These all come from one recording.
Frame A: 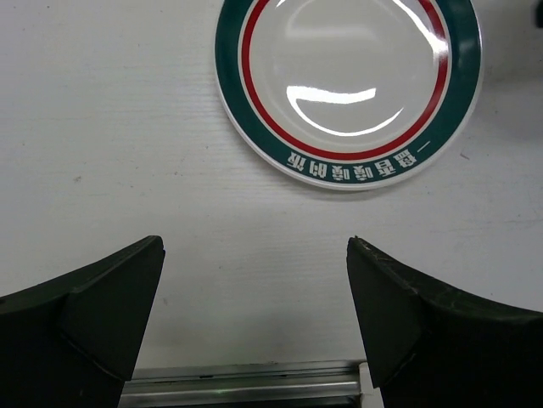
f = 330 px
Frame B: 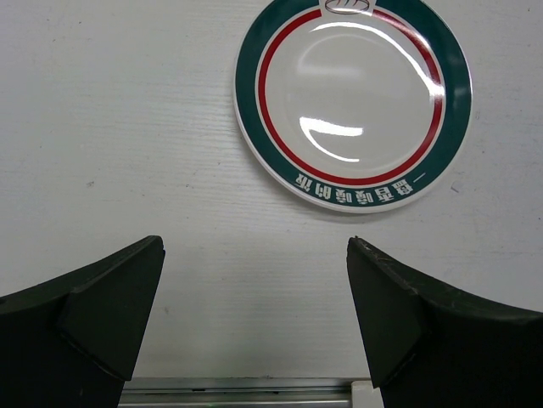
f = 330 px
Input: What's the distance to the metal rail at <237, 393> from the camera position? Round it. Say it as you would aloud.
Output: Twenty-three centimetres
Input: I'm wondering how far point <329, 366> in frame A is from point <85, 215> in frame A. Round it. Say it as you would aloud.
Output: Twenty centimetres
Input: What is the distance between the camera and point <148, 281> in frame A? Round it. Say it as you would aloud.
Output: Thirteen centimetres
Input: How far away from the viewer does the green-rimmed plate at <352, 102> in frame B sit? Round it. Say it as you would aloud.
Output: Twenty-five centimetres
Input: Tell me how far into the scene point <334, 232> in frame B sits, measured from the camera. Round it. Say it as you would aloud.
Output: Twenty-five centimetres
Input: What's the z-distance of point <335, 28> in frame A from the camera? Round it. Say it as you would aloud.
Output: Twenty-three centimetres
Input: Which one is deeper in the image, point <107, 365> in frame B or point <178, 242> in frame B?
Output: Point <178, 242> in frame B
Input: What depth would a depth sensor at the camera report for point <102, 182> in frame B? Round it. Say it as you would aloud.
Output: Twenty-four centimetres
